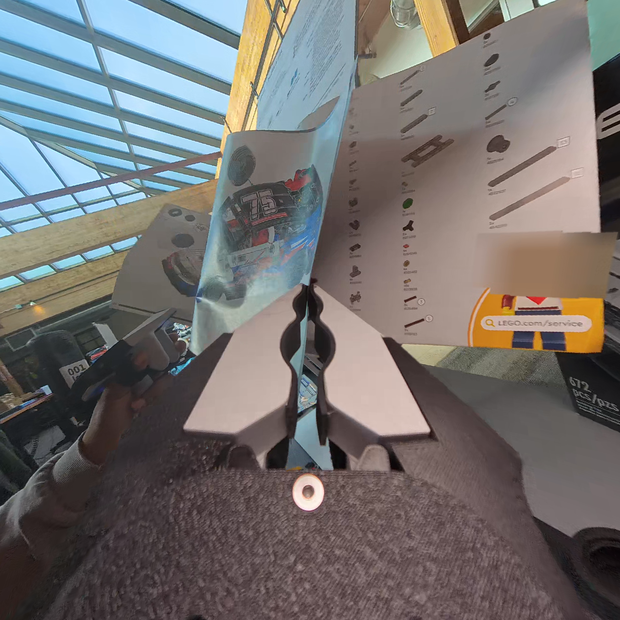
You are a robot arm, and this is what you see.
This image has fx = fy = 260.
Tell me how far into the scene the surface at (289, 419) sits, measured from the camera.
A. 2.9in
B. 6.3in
A.

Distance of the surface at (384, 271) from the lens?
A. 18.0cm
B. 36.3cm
A.

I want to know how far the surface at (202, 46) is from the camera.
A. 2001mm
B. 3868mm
B.

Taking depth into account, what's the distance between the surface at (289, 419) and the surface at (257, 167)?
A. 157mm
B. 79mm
A.

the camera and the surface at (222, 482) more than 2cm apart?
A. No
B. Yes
B.

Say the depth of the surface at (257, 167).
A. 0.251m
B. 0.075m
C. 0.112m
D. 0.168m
D.

